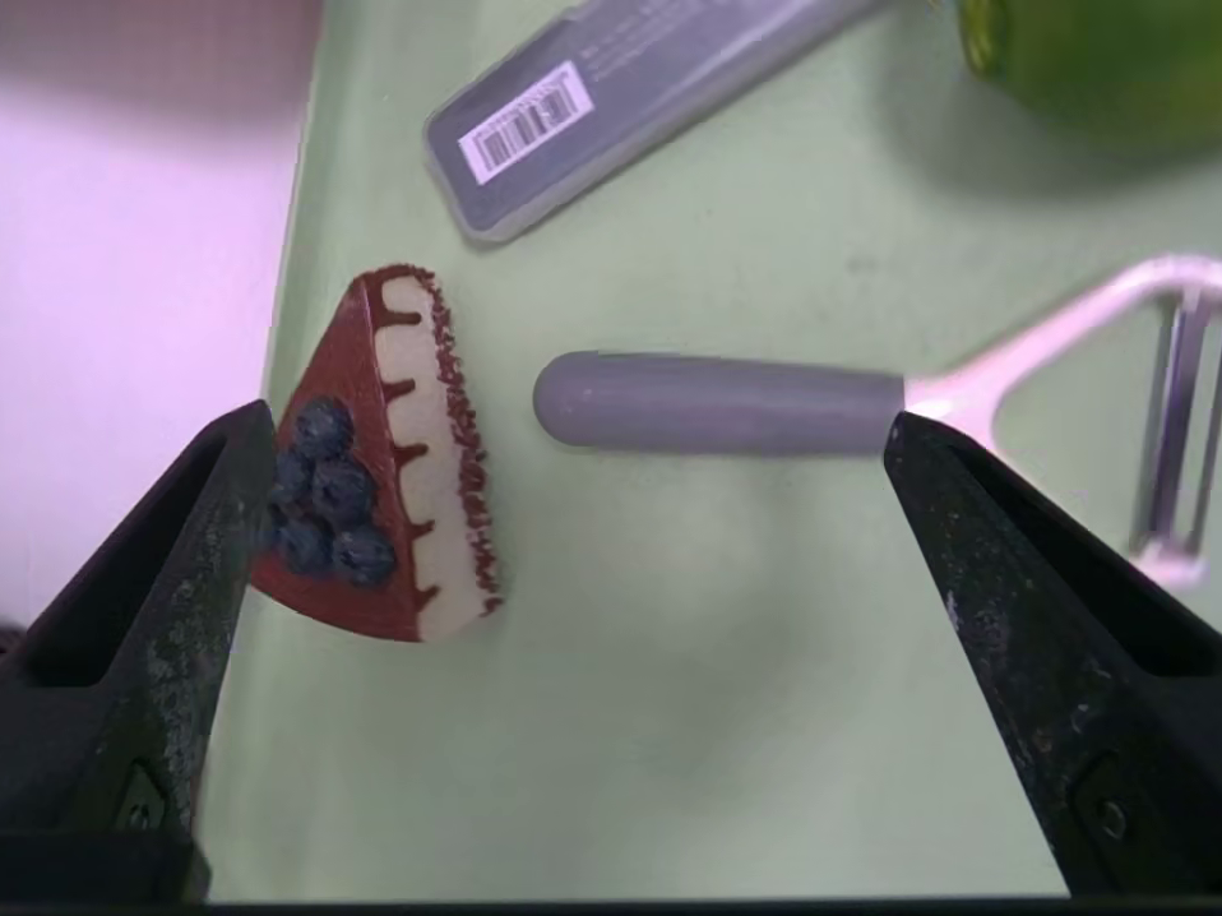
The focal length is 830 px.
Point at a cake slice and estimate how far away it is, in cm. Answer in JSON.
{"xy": [371, 550], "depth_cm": 19.7}
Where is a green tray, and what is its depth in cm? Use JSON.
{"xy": [700, 731], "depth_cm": 22.0}
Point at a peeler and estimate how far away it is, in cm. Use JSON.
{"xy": [649, 403], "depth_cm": 19.3}
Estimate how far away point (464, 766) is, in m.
0.255
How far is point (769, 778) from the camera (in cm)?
21.4
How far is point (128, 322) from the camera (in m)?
0.291
